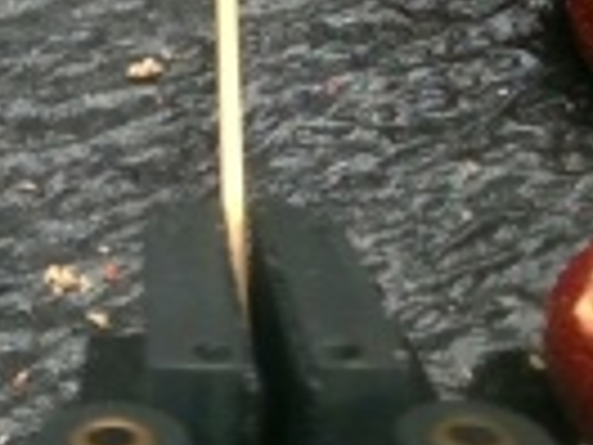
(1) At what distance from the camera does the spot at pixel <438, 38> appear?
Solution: 145 mm
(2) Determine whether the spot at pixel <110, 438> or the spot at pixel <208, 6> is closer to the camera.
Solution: The spot at pixel <110, 438>
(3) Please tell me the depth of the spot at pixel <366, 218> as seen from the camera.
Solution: 131 mm
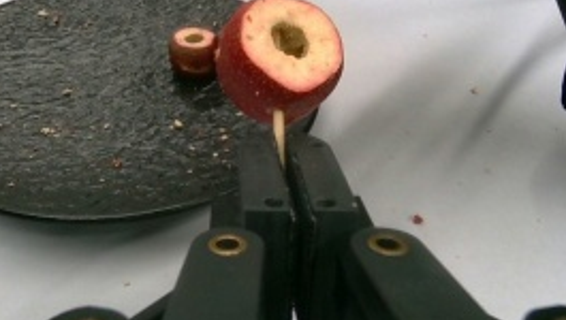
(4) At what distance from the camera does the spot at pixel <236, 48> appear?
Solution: 102 mm
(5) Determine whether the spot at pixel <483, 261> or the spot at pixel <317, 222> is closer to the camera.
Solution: The spot at pixel <317, 222>
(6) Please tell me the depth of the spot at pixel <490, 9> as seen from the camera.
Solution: 393 mm
